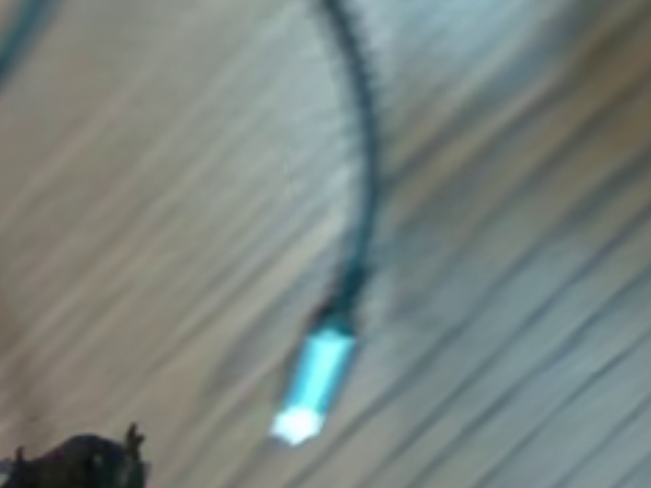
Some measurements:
Camera distance of the spot at (415, 301)? Use metres.
Answer:
0.196m.
I'd like to know the distance between the spot at (467, 414) and the spot at (81, 414). Use metres.
Answer:
0.094m.
In this photo, does the spot at (304, 128) lie less than 0.13m from the point the shot was taken from?
Answer:
No.
How far does the spot at (81, 414) lie from the point of view of this shot? Use metres.
Answer:
0.230m.
The spot at (506, 59) is how far from the camera? Use metres.
Answer:
0.175m.
is the spot at (202, 141) further away than 0.26m from cam
Answer:
No.
Tell me the distance from the viewpoint to the spot at (53, 15). Use metres.
Answer:
0.201m.
Let me check the distance from the spot at (53, 15) to the spot at (304, 128). Use metres.
Answer:
0.061m.
